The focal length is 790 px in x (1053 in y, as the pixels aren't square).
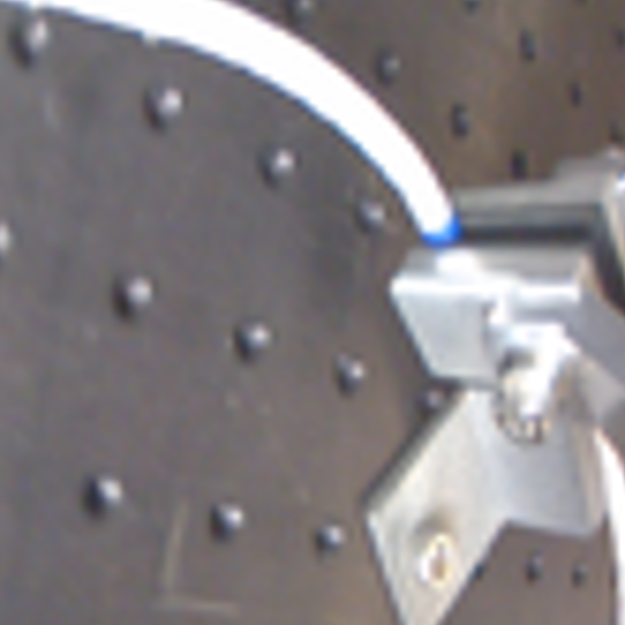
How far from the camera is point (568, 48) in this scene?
21.2 cm

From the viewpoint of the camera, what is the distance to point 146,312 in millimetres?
128

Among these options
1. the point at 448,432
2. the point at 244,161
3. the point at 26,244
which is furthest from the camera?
the point at 448,432

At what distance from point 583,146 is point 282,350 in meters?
0.116

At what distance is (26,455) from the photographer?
0.114 metres

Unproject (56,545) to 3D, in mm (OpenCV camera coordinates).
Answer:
(-40, 28, 117)

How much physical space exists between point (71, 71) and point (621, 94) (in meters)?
0.178

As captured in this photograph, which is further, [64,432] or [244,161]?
[244,161]

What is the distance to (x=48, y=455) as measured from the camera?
11.7 cm

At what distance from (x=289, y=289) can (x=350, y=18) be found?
45 millimetres

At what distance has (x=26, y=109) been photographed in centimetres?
11.4

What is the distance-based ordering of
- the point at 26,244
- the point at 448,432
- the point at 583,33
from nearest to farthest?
the point at 26,244 → the point at 448,432 → the point at 583,33

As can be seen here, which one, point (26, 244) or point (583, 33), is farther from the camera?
point (583, 33)

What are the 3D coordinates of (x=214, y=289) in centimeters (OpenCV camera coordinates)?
(-1.7, -0.3, 13.6)

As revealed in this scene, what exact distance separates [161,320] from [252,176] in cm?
2.7

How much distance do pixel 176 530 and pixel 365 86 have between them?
7.7 centimetres

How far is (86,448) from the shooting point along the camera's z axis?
0.121 metres

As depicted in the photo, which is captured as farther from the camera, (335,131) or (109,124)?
(335,131)

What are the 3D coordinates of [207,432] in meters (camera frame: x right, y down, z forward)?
(-0.018, 0.016, 0.135)

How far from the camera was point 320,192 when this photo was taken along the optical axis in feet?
0.498

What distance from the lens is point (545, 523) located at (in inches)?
6.90

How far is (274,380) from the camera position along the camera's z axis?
0.145m

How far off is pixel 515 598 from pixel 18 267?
0.458 ft
